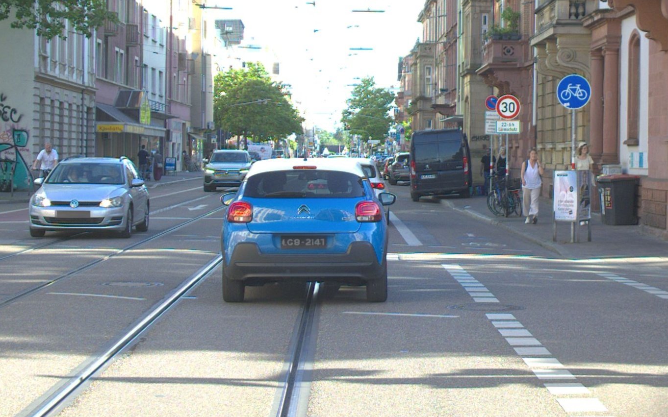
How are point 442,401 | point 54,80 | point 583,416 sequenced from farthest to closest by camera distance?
point 54,80, point 442,401, point 583,416

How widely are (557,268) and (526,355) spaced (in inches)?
432

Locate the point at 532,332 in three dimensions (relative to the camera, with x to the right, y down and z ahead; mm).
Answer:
(1692, 1054, 14313)

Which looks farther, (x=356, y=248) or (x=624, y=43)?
(x=624, y=43)

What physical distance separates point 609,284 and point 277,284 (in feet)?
16.2

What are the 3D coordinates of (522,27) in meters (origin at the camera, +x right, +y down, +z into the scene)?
(6.63, -6.34, 58.91)

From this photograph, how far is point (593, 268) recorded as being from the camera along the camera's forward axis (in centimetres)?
2357

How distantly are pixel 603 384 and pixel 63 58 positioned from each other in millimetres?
55357

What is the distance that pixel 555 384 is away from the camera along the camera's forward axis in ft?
36.5

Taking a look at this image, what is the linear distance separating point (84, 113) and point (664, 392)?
61.5 meters

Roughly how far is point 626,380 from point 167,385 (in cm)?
307

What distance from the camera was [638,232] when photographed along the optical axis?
31897 mm

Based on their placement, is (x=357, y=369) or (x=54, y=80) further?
(x=54, y=80)

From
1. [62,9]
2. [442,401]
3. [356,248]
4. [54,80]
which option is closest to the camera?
[442,401]

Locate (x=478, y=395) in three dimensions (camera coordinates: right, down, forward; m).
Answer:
(0.92, 1.18, 10.69)

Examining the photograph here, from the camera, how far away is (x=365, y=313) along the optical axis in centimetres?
1611

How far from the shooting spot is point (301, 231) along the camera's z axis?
1633cm

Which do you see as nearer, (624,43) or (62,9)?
(624,43)

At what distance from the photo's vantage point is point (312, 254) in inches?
642

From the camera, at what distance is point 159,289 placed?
18.5 m

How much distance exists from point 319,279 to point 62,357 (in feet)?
14.2

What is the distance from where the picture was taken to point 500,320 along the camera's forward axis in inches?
604

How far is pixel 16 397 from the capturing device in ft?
34.4
